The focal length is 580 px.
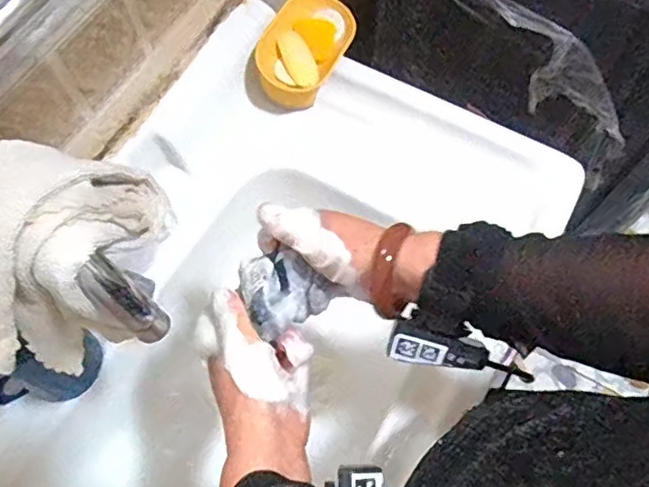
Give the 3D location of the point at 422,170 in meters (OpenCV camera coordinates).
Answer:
(0.122, -0.091, 0.721)

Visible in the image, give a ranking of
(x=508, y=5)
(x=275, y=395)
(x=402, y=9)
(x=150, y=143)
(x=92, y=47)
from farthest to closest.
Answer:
(x=402, y=9)
(x=508, y=5)
(x=150, y=143)
(x=92, y=47)
(x=275, y=395)

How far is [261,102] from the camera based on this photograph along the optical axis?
720mm

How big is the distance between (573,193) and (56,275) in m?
0.56

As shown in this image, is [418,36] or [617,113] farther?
[418,36]

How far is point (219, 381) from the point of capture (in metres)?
0.39

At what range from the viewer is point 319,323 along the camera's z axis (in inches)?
29.10

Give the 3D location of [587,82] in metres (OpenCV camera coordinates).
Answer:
(0.343, -0.210, 0.756)

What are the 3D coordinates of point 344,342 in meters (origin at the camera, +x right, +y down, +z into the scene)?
(0.025, 0.126, 0.739)

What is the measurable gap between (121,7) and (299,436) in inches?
16.85

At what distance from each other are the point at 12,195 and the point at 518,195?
55.6 centimetres

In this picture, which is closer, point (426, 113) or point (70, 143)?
point (70, 143)

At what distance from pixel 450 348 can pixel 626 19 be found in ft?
1.72

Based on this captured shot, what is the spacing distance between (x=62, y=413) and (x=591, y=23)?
76.5 cm

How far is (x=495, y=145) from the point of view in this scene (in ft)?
2.22

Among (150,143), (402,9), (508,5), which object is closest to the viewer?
(150,143)

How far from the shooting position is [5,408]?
0.58 m

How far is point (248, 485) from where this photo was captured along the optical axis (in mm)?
350

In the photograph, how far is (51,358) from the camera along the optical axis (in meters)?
0.41

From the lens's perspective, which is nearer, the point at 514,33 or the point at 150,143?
the point at 150,143

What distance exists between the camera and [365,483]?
368 millimetres

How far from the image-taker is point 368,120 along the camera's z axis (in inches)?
28.52

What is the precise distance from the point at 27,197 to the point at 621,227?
91.1 cm
